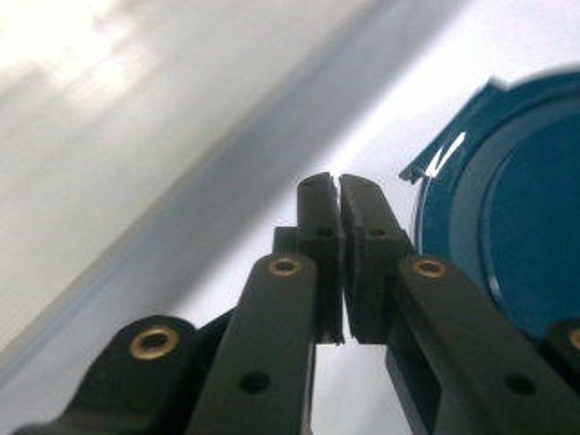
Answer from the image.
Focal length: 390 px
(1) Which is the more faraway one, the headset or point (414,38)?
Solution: can't see any headset
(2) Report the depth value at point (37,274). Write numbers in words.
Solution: nineteen centimetres
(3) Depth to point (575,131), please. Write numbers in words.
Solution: eleven centimetres
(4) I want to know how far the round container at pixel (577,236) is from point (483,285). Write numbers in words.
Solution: three centimetres
